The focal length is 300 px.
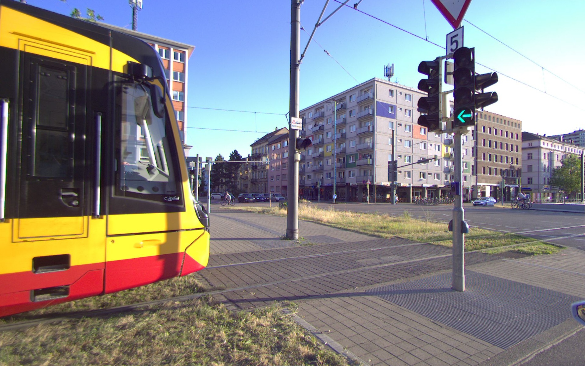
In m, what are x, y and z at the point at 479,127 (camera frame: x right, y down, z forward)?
(43.00, -12.86, 69.69)

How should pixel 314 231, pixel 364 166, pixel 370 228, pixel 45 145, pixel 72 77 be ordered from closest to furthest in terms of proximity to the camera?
1. pixel 72 77
2. pixel 45 145
3. pixel 314 231
4. pixel 370 228
5. pixel 364 166

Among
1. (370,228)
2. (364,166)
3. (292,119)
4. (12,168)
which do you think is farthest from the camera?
(364,166)

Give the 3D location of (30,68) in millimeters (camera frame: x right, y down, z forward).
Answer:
(-2637, -1123, 2996)

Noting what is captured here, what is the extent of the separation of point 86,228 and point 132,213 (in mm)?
468

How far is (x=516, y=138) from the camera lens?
7822 centimetres

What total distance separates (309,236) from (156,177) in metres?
5.55

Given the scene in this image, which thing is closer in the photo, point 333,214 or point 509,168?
point 333,214

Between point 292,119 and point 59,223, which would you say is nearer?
point 59,223

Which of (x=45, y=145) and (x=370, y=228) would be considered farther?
(x=370, y=228)

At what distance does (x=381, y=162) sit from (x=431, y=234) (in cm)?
4438

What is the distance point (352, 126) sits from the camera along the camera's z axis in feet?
188

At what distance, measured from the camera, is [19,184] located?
292 cm

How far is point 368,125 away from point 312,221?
141 ft

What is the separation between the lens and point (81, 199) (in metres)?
3.22

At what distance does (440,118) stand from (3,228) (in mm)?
5683

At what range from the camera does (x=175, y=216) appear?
3875 mm

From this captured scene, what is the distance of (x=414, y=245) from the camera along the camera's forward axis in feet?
27.3

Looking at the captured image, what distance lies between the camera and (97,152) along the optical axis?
132 inches

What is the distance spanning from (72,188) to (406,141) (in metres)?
60.2

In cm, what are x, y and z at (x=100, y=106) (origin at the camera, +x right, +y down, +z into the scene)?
(-208, -81, 322)

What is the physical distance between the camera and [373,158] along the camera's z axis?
52242 millimetres

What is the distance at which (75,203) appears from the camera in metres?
3.18
